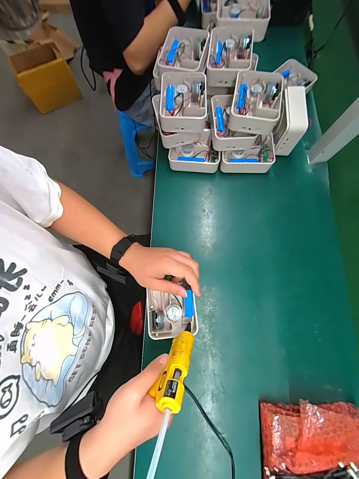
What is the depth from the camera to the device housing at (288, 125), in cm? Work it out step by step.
Opposite edges: (302, 86), (282, 156)
True size parallel to the image plane ≈ 18.0 cm
Size in the image = sqrt((302 - 282)^2 + (156 - 86)^2) = 73 px
Focal length ≈ 190 px
Depth = focal length * true size / size in the image = 190 * 18.0 / 73 = 46.8 cm
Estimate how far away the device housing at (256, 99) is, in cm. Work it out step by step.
Opposite edges: (262, 71), (253, 134)
True size parallel to the image plane ≈ 13.9 cm
Size in the image = sqrt((262 - 253)^2 + (134 - 71)^2) = 64 px
Depth = focal length * true size / size in the image = 190 * 13.9 / 64 = 41.3 cm
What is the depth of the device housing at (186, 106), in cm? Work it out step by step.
Opposite edges: (183, 71), (183, 132)
True size parallel to the image plane ≈ 13.6 cm
Size in the image = 132 - 71 = 61 px
Depth = focal length * true size / size in the image = 190 * 13.6 / 61 = 42.4 cm
